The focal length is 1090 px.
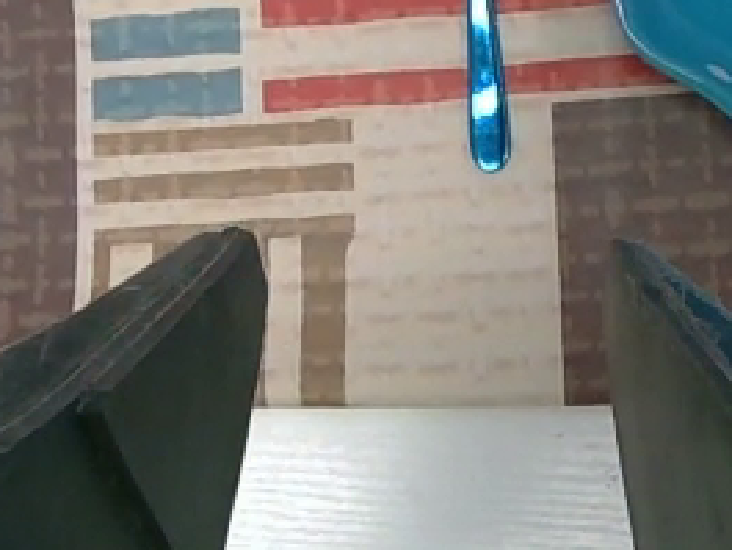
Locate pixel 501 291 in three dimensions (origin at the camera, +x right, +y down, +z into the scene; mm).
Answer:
(39, 4, 306)

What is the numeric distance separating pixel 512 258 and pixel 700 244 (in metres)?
0.05

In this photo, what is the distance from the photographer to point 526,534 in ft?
1.02

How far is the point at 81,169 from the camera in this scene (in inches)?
12.81

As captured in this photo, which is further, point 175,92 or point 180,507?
point 175,92

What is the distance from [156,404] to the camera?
0.381 ft

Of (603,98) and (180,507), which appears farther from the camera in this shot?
(603,98)

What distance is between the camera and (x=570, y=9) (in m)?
0.30

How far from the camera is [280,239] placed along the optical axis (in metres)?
0.32

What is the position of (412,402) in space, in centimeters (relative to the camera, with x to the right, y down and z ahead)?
(1.4, 3.5, 31.0)

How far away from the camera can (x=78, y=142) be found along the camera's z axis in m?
0.33

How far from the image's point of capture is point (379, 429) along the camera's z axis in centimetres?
31.5

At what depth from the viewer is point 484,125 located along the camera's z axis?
0.30 m

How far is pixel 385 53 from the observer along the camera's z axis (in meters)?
0.31

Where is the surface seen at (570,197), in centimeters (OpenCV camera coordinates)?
(5.8, -2.2, 30.2)

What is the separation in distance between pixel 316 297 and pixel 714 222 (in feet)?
0.38

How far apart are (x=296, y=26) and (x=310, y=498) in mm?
135

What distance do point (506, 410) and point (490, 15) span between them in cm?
11.2

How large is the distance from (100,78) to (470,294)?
12.6 centimetres
